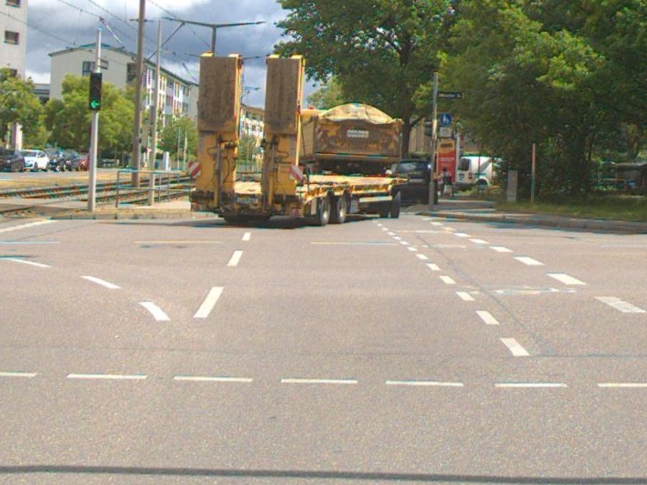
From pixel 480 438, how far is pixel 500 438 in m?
0.11

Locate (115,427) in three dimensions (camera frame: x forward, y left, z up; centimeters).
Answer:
(763, 111, -94)

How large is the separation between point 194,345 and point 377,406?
2715 mm

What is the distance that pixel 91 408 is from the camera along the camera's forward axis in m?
8.22

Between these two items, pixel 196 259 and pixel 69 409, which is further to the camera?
pixel 196 259

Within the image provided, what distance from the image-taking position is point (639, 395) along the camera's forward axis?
869 cm

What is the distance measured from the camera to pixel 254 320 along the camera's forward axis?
483 inches

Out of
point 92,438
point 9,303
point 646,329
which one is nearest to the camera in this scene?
point 92,438

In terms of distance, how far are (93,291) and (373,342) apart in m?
4.57

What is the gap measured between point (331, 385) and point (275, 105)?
67.0ft

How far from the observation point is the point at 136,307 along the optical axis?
13299 millimetres

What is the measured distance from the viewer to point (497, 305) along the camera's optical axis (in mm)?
13751

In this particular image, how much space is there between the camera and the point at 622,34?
141 ft

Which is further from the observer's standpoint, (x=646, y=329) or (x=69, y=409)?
(x=646, y=329)

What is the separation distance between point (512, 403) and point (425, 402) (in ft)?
1.73

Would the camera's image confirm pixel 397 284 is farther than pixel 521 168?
No

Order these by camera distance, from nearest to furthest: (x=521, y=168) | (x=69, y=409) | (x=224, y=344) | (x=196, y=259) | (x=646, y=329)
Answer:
(x=69, y=409), (x=224, y=344), (x=646, y=329), (x=196, y=259), (x=521, y=168)

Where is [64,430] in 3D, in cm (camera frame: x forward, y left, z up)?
(753, 136, -94)

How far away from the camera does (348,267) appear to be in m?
18.4

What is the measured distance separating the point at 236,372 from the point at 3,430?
2.32 meters

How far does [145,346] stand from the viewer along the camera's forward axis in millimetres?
10571

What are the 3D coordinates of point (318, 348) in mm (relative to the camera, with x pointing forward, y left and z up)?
(10718, 33, -770)

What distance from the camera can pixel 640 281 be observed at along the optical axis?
660 inches
